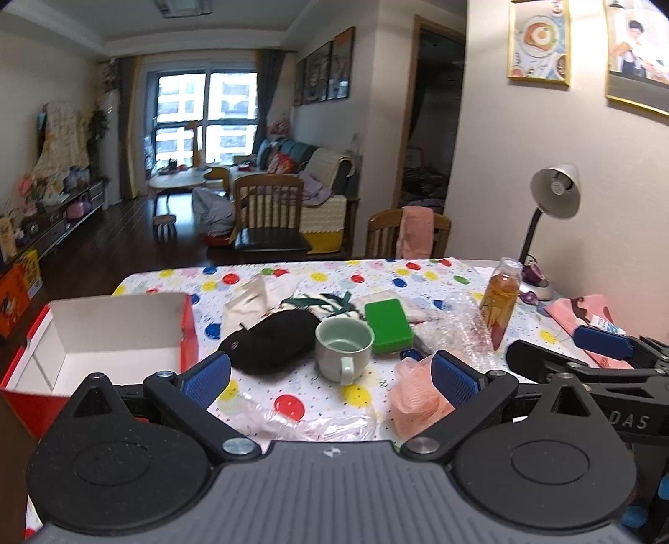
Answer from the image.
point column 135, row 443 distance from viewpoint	0.05 m.
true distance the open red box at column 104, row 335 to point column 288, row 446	0.54 m.
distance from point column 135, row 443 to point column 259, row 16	4.21 m.
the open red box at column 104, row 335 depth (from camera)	0.43 m.
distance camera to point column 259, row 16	2.69 m.
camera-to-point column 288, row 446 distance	0.06 m.
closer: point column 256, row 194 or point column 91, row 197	Point column 256, row 194.
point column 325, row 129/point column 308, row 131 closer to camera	Point column 325, row 129.
